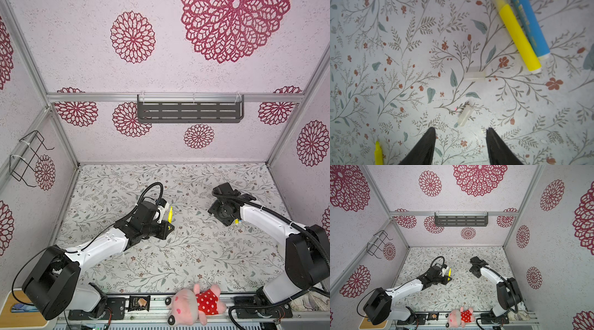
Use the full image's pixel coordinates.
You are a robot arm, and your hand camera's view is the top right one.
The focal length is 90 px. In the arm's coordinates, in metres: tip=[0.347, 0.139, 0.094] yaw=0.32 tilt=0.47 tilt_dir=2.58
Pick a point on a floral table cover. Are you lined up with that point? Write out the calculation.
Floral table cover: pixel (387, 86)
Where the gripper would land: (475, 105)
Error right in the image ≈ -0.217 m
Error up in the image ≈ 0.023 m
Image right, in the arm's axes = (cos(yaw), sin(yaw)) = (cos(0.32), sin(0.32)) = (0.949, 0.315)
Image up, in the arm's axes = (-sin(yaw), cos(yaw)) = (-0.315, 0.949)
Move = error right · image right + error up · image up = -0.217 · (0.949, 0.315) + 0.023 · (-0.315, 0.949) = (-0.213, -0.047) m
Goal = tip + move = (0.347, 0.139) + (-0.213, -0.047) = (0.134, 0.092) m
Length of the move = √((-0.213)² + (-0.047)²) = 0.218 m
Lined up (within 0.02 m)? 0.218 ≥ 0.02, so no
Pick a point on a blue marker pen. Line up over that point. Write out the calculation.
Blue marker pen: pixel (531, 28)
Where the gripper would land: (475, 105)
Error right in the image ≈ 0.077 m
Error up in the image ≈ 0.114 m
Image right, in the arm's axes = (cos(yaw), sin(yaw)) = (cos(0.32), sin(0.32)) = (0.949, 0.315)
Image up, in the arm's axes = (-sin(yaw), cos(yaw)) = (-0.315, 0.949)
Move = error right · image right + error up · image up = 0.077 · (0.949, 0.315) + 0.114 · (-0.315, 0.949) = (0.037, 0.132) m
Goal = tip + move = (0.347, 0.139) + (0.037, 0.132) = (0.384, 0.271) m
Length of the move = √(0.037² + 0.132²) = 0.137 m
Lined up already (within 0.02 m)? 0.137 ≥ 0.02, so no
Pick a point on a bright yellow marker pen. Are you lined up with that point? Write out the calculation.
Bright yellow marker pen: pixel (518, 38)
Where the gripper would land: (475, 105)
Error right in the image ≈ 0.061 m
Error up in the image ≈ 0.103 m
Image right, in the arm's axes = (cos(yaw), sin(yaw)) = (cos(0.32), sin(0.32)) = (0.949, 0.315)
Image up, in the arm's axes = (-sin(yaw), cos(yaw)) = (-0.315, 0.949)
Move = error right · image right + error up · image up = 0.061 · (0.949, 0.315) + 0.103 · (-0.315, 0.949) = (0.025, 0.117) m
Goal = tip + move = (0.347, 0.139) + (0.025, 0.117) = (0.372, 0.256) m
Length of the move = √(0.025² + 0.117²) = 0.120 m
Lined up (within 0.02 m)? 0.120 ≥ 0.02, so no
